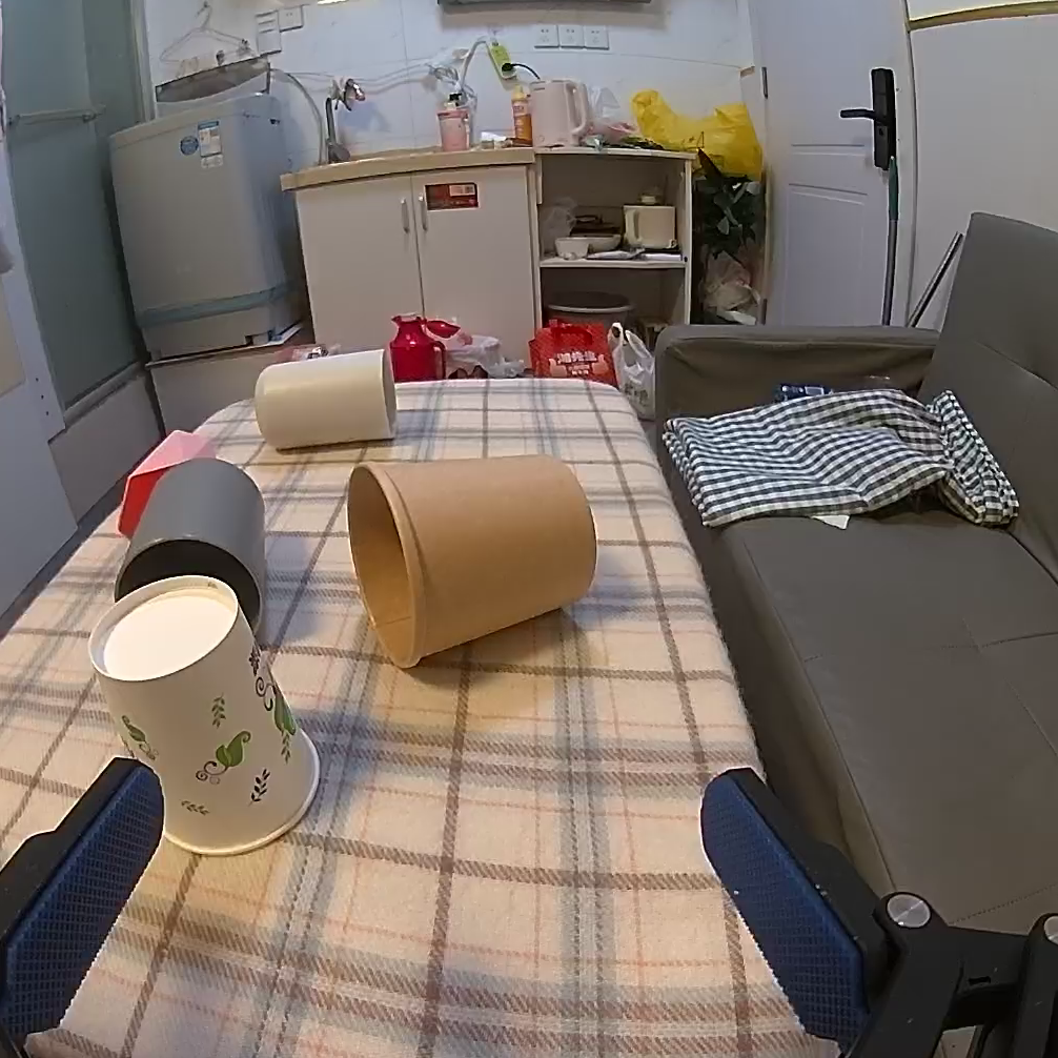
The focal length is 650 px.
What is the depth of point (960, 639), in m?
0.52
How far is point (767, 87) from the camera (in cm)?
144.0
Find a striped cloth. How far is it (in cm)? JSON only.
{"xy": [490, 981], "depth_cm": 16.7}
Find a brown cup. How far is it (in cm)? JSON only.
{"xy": [467, 550], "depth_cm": 24.8}
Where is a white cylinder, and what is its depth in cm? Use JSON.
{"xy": [339, 398], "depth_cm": 46.3}
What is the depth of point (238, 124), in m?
1.46
